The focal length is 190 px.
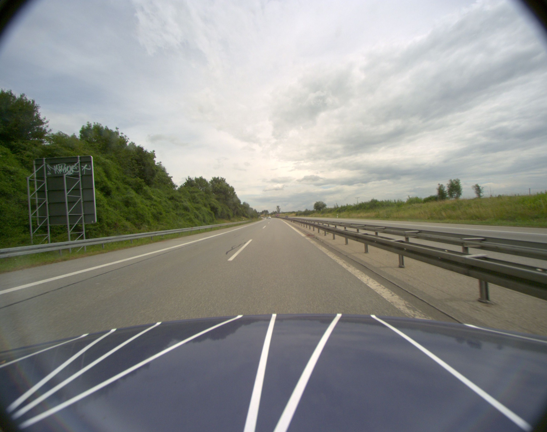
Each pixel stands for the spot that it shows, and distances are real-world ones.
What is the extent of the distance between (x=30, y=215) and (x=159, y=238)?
7.87 metres

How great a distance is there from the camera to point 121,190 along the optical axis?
19542mm

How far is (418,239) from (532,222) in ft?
58.4

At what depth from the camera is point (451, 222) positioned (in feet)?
60.1

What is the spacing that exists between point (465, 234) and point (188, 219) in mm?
29490

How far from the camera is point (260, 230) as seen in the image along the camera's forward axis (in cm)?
2171

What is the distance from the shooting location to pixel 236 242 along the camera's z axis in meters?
12.6

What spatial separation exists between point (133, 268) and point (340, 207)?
63.8 m

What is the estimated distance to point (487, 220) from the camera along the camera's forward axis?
18355 millimetres

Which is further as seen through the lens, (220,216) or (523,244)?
(220,216)

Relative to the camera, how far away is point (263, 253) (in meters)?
8.45

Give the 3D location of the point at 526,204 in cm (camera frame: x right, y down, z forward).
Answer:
(2183, -114, 1667)

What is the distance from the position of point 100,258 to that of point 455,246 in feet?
44.7

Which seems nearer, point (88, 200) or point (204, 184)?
point (88, 200)

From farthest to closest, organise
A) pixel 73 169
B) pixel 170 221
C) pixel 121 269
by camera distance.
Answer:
1. pixel 170 221
2. pixel 73 169
3. pixel 121 269

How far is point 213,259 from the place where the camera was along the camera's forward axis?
25.0 feet

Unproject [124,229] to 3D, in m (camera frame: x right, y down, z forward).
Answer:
(-12.78, 0.99, 16.36)

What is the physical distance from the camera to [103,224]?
48.1 ft

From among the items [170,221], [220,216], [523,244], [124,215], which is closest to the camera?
[523,244]

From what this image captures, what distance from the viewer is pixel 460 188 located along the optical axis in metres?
28.0

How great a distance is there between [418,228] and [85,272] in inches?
791

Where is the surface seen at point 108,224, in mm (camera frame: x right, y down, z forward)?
(-13082, 491, 15102)

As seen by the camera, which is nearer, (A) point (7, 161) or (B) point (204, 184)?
(A) point (7, 161)
